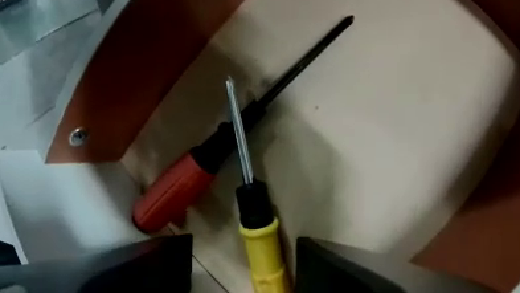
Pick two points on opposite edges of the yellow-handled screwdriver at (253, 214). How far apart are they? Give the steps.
Real span ≈ 1.7 cm
Endpoints: (240, 217), (272, 212)
Span in pixels = √((272 - 240)² + (217 - 212)²) = 32 px
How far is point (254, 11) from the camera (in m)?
0.11
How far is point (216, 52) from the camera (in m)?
0.12
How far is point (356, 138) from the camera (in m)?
0.10
